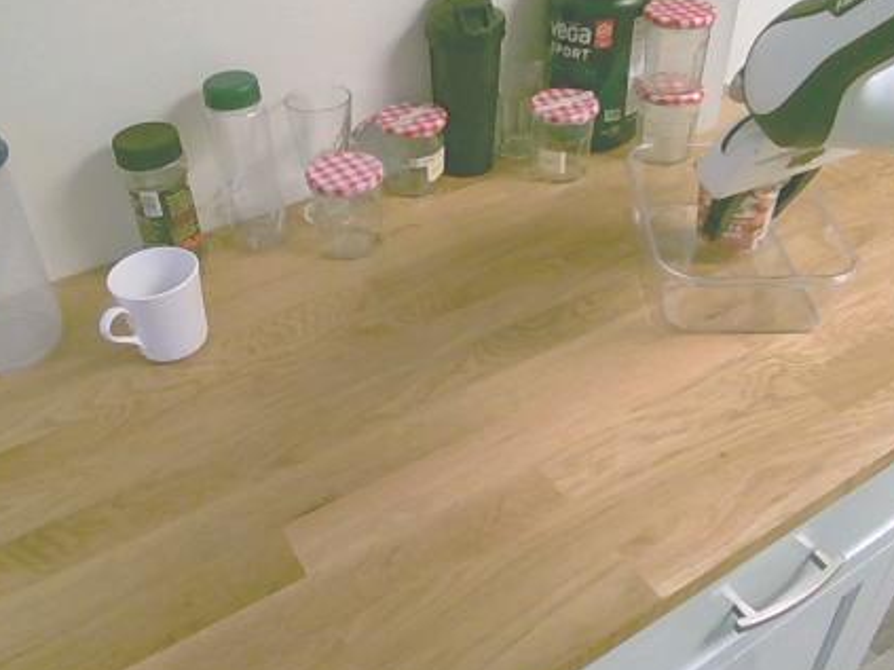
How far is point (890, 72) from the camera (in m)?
0.542
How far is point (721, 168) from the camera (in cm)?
71.9
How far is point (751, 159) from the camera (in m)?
0.711
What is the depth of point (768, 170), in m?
0.742
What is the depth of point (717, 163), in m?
0.722
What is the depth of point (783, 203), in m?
0.839
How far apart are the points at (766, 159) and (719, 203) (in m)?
0.089
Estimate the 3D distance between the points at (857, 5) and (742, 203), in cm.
31.0
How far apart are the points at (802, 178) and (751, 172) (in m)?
0.110
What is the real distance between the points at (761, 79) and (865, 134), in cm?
7.8
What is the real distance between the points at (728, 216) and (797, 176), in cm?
8.1
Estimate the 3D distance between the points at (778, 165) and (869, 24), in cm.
26.1
